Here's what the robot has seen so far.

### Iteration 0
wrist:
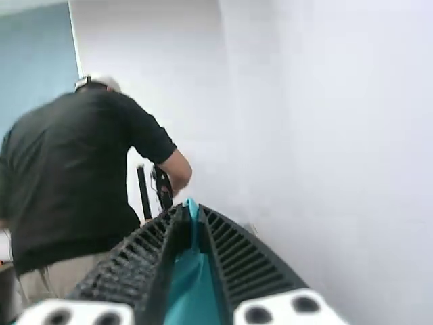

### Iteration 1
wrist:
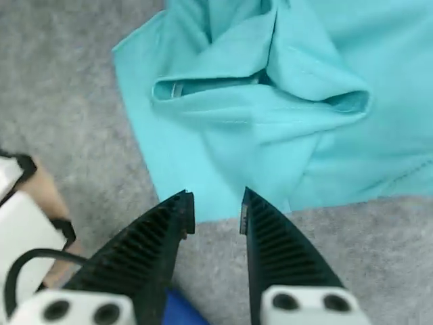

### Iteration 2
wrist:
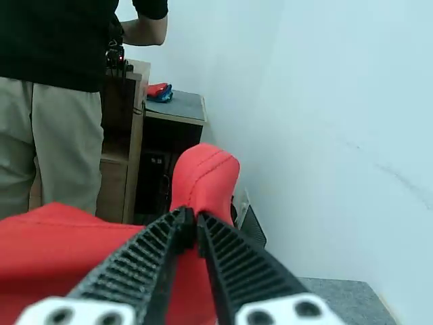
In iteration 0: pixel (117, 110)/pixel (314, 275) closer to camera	pixel (117, 110)
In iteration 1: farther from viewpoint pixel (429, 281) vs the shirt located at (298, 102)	pixel (429, 281)
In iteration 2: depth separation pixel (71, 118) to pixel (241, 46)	0.62 m
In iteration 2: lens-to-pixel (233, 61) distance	1.43 m
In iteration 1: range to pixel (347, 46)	0.15 m
